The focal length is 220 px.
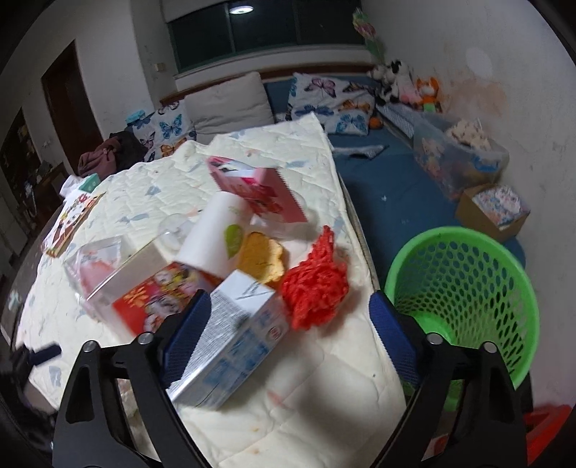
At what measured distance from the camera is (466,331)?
310 millimetres

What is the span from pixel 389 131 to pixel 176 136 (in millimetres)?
1524

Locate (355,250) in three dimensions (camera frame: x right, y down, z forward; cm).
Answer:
(7.4, 2.1, 24.4)

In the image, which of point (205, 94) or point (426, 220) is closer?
point (426, 220)

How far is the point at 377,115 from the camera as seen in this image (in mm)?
1315

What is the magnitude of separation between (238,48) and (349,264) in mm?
2519

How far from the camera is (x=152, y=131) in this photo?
137.5 centimetres

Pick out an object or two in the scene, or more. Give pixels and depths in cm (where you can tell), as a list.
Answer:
- green basket (464, 298): 31.9 cm
- red mesh net (317, 284)
- plastic bin (457, 158): 60.4 cm
- cardboard box (493, 212)
- white carton (234, 334): 12.6 cm
- pink box (259, 187): 19.0 cm

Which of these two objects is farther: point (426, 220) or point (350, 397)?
point (426, 220)

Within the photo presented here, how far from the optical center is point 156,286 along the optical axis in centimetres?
15.6

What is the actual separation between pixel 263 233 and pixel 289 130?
1.183 ft

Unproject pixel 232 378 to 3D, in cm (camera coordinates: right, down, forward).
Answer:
(-4.3, 11.0, 13.7)

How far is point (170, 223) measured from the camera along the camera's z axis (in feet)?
1.032

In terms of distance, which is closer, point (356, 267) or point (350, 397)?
point (350, 397)

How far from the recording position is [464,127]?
60.8cm

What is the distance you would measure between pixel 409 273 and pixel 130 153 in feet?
6.525

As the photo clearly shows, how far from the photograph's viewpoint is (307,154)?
0.411 m

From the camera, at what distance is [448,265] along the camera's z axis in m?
0.314
